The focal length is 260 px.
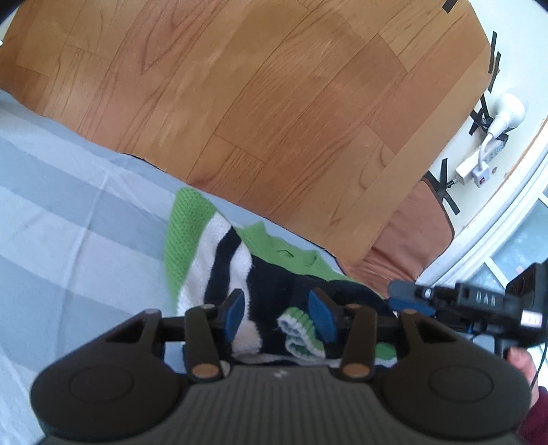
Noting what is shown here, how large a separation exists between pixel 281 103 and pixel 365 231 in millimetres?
300

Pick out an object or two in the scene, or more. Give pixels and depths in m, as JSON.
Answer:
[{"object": "wood-pattern board", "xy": [274, 102], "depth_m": 0.314}, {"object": "small knitted sweater", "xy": [219, 253], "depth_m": 0.229}]

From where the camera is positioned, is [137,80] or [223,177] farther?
[223,177]

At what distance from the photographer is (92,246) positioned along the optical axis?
0.16 meters

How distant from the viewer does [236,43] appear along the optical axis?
24.8 cm

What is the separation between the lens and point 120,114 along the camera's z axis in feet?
0.85

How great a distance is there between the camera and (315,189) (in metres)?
0.42

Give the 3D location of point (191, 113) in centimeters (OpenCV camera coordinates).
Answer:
(-11.6, -16.1, 29.3)

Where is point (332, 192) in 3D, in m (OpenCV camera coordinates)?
(0.092, -0.076, 0.431)

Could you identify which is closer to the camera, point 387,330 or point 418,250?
point 387,330

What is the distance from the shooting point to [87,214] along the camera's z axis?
17.9 cm

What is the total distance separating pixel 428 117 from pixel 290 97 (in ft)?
0.87

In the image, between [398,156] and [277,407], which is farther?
[398,156]

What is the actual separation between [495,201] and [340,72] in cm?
67.3

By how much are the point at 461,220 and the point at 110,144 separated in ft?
2.79

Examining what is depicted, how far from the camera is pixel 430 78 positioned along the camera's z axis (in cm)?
32.2

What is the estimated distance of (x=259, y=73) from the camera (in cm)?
28.3

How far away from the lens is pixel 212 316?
3.87 inches
